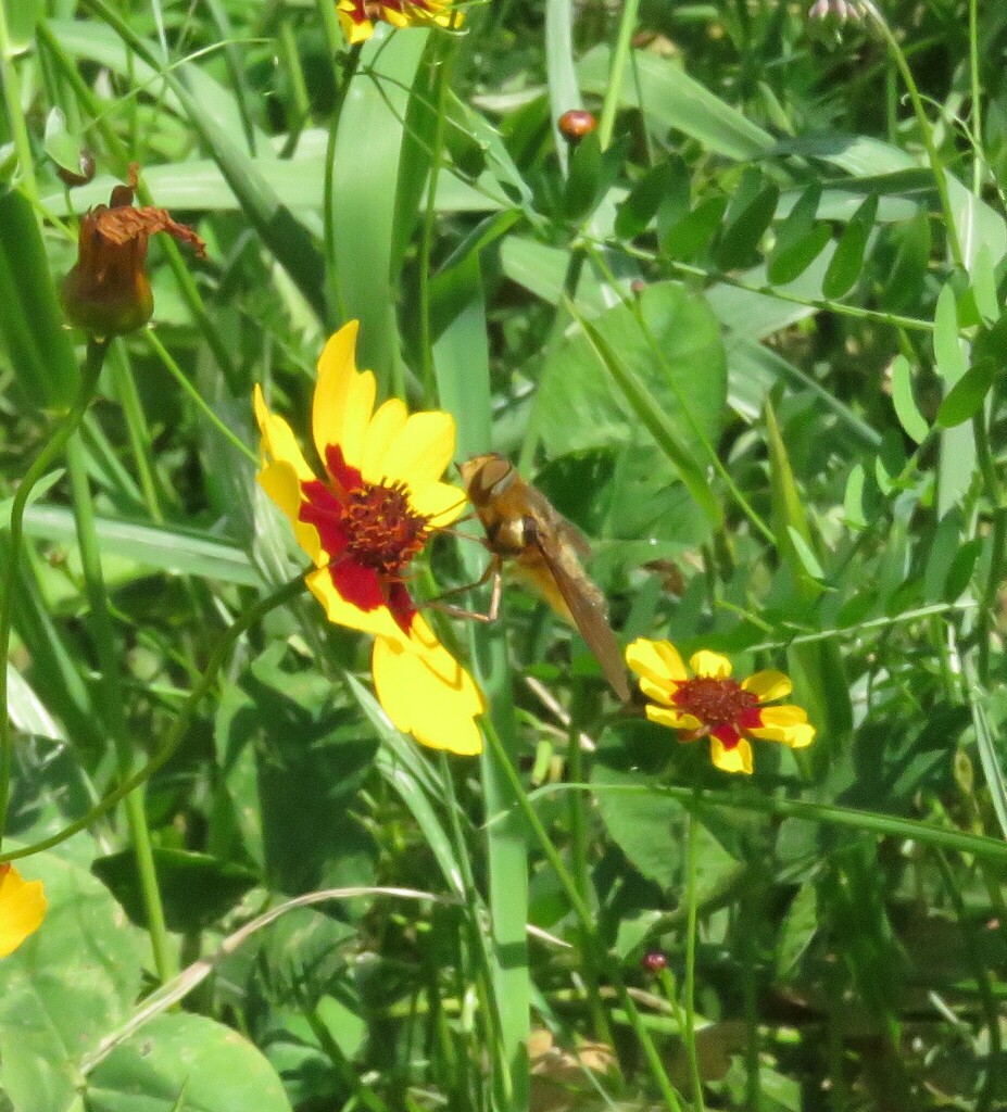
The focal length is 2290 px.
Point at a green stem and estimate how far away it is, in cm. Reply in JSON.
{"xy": [116, 698], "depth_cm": 19.5}
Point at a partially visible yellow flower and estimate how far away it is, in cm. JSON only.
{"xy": [375, 534], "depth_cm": 17.4}
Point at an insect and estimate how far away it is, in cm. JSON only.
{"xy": [541, 555], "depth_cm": 18.6}
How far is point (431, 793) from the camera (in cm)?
20.0
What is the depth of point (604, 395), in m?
0.22
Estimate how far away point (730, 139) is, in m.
0.25
